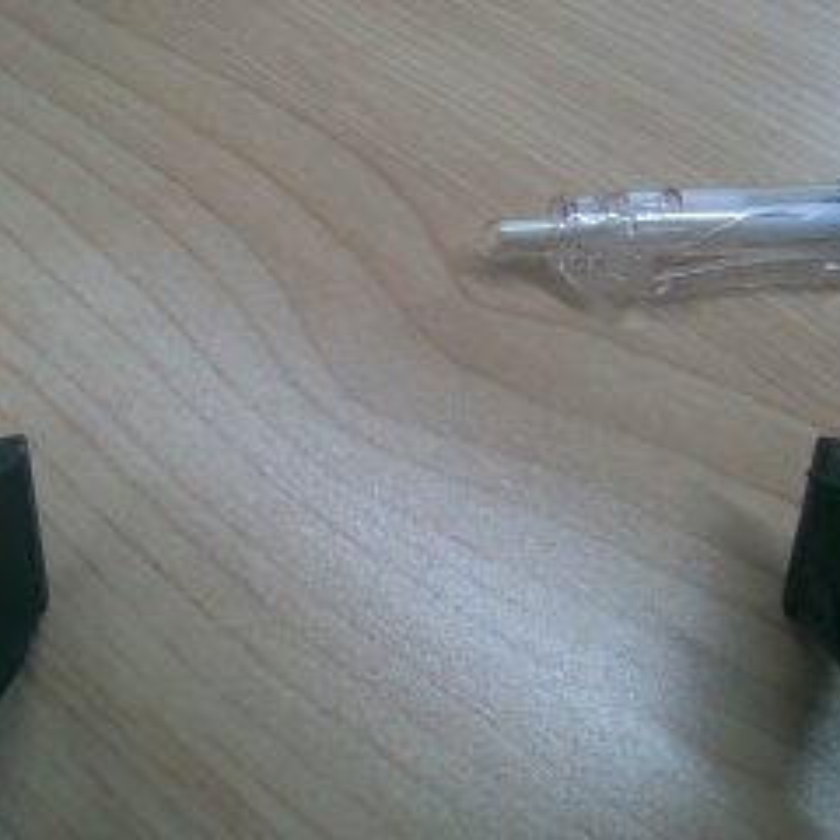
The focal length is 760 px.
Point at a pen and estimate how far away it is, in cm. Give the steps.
Location: (638, 243)
Endpoints: (782, 186), (787, 284)
Apparent size = √((787 − 782)² + (284 − 186)²) = 98 px
Real size ≈ 1.5 cm
Depth = focal length × real size ÷ apparent size = 760 × 1.5 ÷ 98 = 11.6 cm
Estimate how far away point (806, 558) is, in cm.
8.1
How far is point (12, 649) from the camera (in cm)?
8.2
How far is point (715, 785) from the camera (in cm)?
8.7
